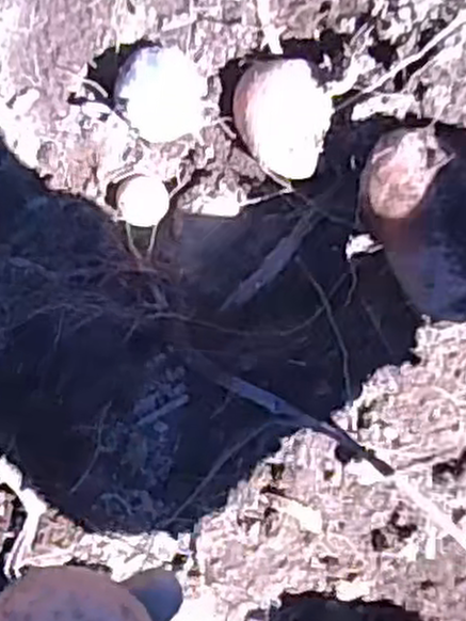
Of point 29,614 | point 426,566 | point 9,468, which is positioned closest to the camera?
point 29,614

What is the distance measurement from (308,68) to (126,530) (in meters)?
0.272

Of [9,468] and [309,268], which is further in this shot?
[309,268]

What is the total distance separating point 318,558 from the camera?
55.6 centimetres

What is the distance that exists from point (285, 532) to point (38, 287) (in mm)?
217

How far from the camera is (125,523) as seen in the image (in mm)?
449

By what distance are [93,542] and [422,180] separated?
0.843 feet

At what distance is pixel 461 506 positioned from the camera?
1.900 feet

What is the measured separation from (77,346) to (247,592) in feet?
0.623

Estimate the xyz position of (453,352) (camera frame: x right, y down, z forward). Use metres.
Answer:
(0.127, 0.025, 0.495)

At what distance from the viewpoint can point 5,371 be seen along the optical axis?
1.574 ft

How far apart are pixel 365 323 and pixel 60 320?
0.581 feet

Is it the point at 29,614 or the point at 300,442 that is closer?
the point at 29,614

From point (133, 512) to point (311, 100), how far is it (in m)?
0.246

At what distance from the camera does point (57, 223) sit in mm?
500

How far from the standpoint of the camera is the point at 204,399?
471 millimetres

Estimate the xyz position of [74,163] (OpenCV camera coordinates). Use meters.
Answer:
(-0.097, -0.090, 0.495)

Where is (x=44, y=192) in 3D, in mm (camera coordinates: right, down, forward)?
(-117, -73, 501)

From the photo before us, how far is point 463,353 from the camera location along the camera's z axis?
0.500 m

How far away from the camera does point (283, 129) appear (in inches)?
17.97

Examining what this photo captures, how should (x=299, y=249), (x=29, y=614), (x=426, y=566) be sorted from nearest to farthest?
1. (x=29, y=614)
2. (x=299, y=249)
3. (x=426, y=566)

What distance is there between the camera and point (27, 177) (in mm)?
497
